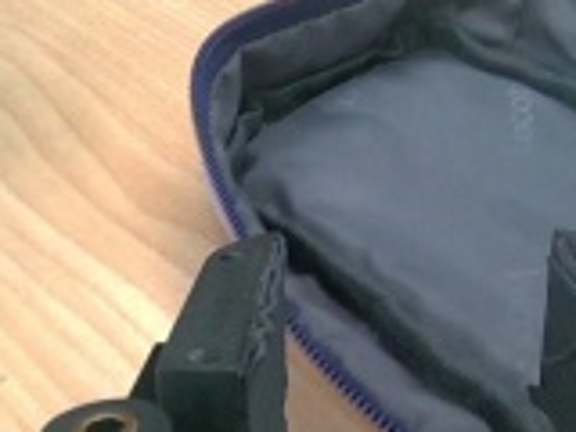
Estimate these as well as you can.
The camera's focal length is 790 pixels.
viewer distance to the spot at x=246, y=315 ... 81 mm
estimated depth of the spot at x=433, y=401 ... 144 mm
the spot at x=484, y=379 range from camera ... 153 mm
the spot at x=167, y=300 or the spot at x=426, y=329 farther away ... The spot at x=167, y=300
